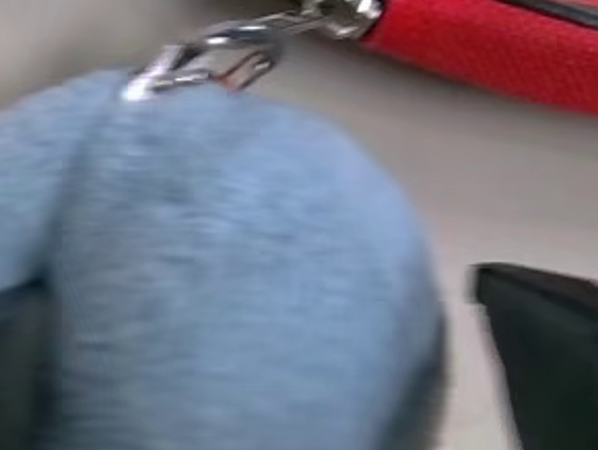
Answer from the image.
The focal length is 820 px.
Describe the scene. A soft, rounded blue item fills much of this blurry close-up, with silvery metal links at its top leading to a red item. They are on a pale surface, and dark gripper fingers show at the left and right edges.
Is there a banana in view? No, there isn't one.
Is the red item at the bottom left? No, it's at the top right.
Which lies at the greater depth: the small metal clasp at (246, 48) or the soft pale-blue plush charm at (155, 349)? The small metal clasp.
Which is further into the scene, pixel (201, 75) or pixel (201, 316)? Pixel (201, 75).
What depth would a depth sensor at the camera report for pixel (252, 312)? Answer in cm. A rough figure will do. 9 centimetres.
